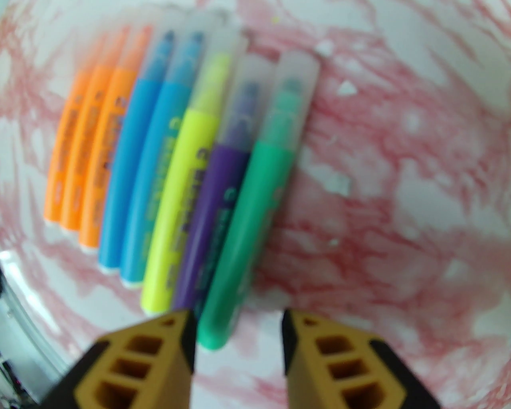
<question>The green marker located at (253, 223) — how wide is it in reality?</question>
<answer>0.015 m</answer>
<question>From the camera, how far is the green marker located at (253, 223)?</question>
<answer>0.095 m</answer>
